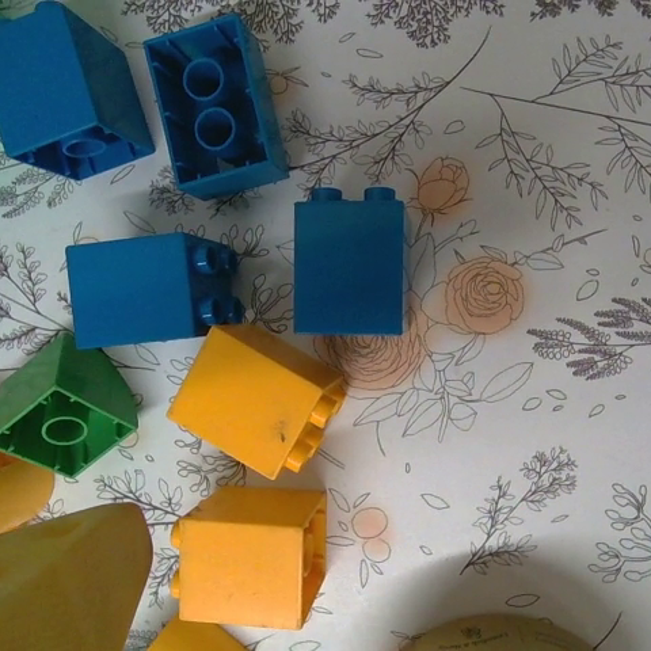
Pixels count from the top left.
approach-axis distance from the gripper tips to the yellow block (inches): 1.7
hand lateral shift for the yellow block (inches; positive means right): -1.8
